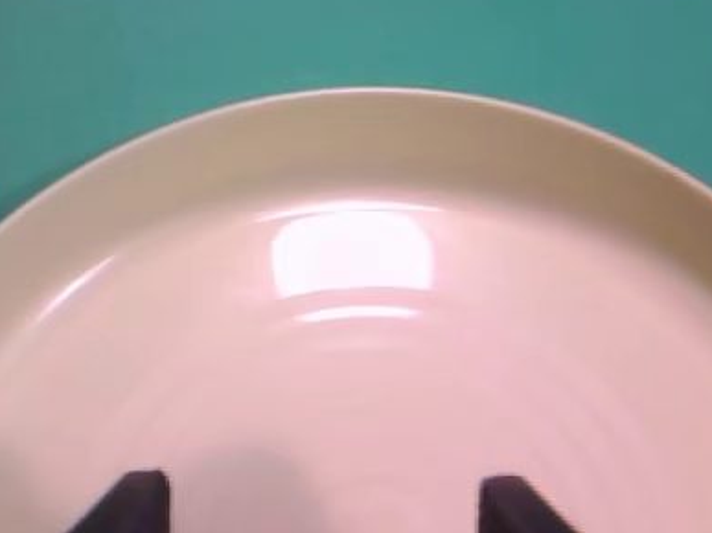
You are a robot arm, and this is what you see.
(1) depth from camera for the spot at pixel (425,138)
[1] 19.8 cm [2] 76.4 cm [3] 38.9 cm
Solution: [1]
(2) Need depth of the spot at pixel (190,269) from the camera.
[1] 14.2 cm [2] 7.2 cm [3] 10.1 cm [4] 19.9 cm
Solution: [4]
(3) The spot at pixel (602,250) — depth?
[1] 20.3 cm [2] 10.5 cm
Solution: [1]
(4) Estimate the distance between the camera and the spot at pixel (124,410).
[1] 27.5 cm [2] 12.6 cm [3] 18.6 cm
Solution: [3]
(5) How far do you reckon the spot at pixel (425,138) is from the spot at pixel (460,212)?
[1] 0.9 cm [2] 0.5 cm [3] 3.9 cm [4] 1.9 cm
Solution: [4]
